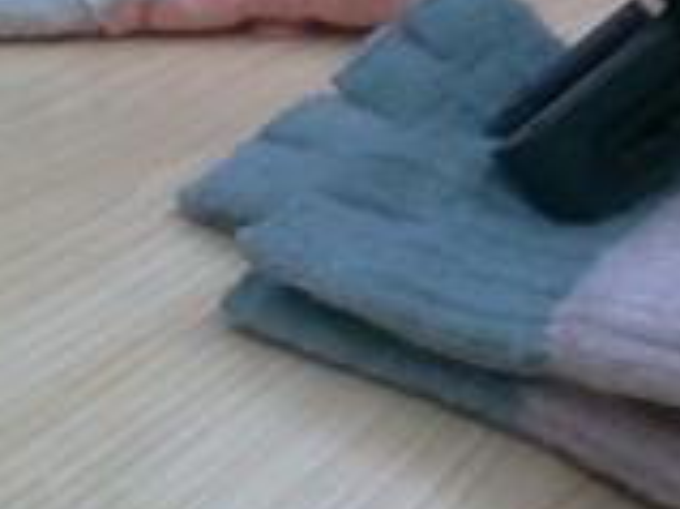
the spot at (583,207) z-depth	187 mm
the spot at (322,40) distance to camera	324 mm
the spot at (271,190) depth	217 mm
